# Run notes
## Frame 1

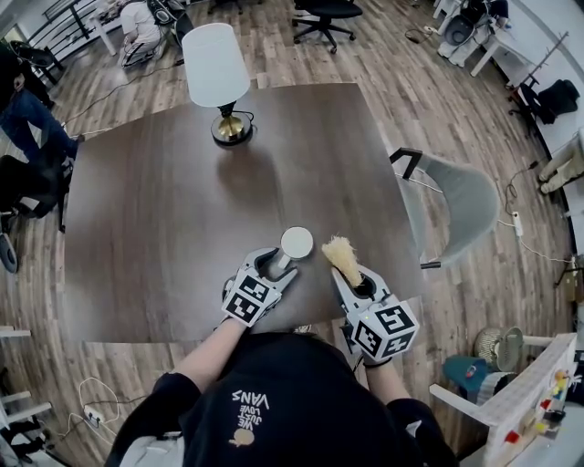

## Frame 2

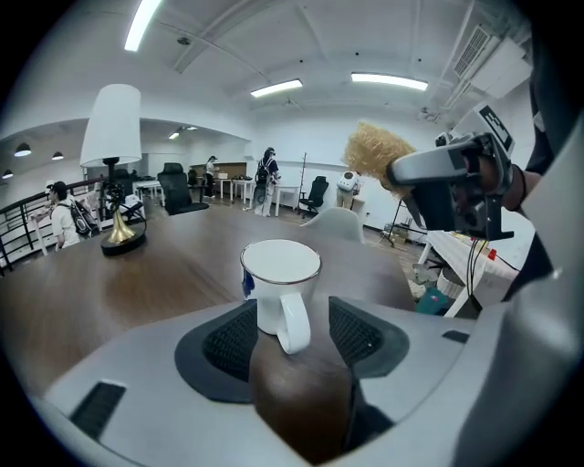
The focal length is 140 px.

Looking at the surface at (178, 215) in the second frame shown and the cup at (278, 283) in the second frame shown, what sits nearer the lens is the cup at (278, 283) in the second frame shown.
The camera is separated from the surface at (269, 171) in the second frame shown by 2.74 meters.
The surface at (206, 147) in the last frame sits 5.03 meters from the camera.
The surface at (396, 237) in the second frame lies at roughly 2.82 meters from the camera.
